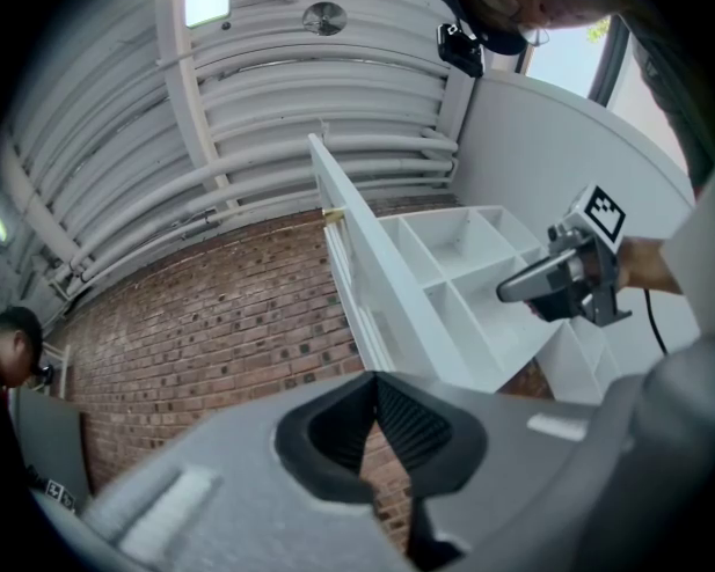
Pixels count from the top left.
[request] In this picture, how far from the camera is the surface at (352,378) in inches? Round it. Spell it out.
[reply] Four inches.
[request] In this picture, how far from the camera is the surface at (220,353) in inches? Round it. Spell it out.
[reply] Twenty-four inches.
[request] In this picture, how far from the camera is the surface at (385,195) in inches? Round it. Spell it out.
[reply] Forty-nine inches.
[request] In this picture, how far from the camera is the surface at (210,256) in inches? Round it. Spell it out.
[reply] Thirty-six inches.
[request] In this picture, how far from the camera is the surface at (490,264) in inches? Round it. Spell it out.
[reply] Twenty-one inches.
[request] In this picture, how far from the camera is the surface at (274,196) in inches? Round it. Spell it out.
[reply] Forty inches.
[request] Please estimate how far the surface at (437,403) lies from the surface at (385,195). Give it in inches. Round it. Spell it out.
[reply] Fifty-six inches.
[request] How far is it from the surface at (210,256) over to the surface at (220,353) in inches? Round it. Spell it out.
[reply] Twenty-six inches.
